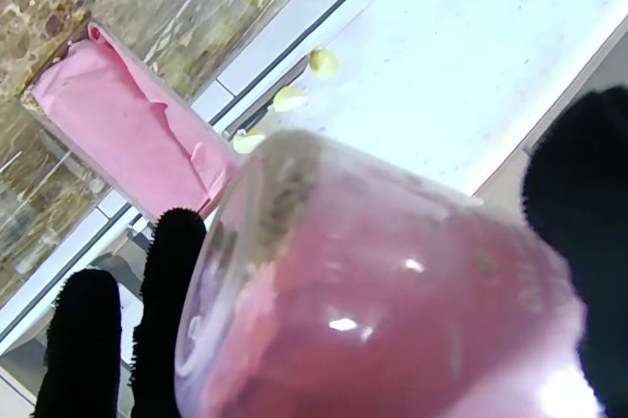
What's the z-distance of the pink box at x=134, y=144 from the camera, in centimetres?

21.2 cm

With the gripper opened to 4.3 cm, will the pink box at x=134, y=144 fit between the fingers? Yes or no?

No

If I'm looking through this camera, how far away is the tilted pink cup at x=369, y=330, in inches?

2.7 in

